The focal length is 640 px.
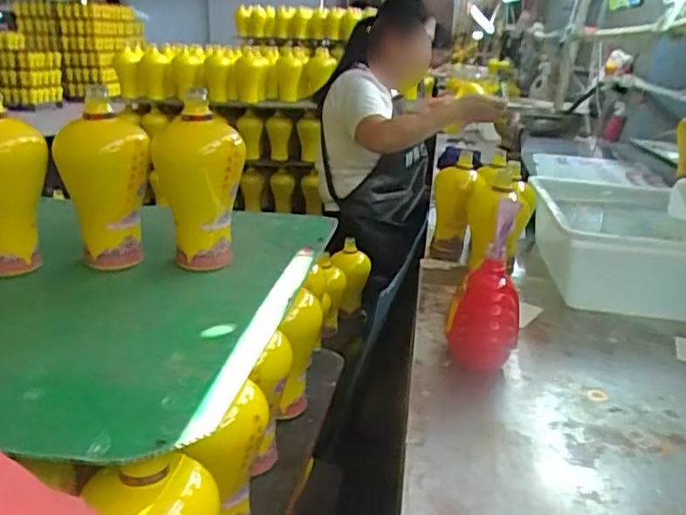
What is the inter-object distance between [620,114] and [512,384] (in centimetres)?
197.0

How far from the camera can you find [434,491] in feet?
2.133

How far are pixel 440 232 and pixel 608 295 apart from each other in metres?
0.349

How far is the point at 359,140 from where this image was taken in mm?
1541

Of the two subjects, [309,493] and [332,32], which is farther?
[332,32]

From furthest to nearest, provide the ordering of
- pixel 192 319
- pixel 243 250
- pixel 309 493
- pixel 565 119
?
pixel 565 119 → pixel 309 493 → pixel 243 250 → pixel 192 319

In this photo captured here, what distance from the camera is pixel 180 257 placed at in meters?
0.774

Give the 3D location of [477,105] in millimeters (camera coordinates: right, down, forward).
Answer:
(286, -323, 1364)

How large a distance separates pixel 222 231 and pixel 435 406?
342mm

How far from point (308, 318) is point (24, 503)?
0.563 metres

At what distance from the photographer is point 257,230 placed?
3.043 ft

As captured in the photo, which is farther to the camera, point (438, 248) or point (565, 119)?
point (565, 119)

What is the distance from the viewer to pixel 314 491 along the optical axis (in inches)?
43.72

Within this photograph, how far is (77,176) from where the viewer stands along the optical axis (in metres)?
0.704

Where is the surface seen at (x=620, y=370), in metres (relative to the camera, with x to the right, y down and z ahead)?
(0.411, 0.168, 0.955)

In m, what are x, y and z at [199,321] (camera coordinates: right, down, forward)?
(-0.145, 0.065, 0.648)

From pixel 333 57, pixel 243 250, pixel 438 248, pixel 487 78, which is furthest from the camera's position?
pixel 487 78

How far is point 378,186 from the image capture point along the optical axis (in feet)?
5.819

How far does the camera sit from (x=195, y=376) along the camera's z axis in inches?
21.31

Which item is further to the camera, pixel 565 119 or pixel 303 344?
pixel 565 119

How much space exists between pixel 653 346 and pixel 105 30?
1.192 meters

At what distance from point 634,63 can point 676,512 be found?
5.714 ft

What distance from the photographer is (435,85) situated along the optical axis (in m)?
2.520
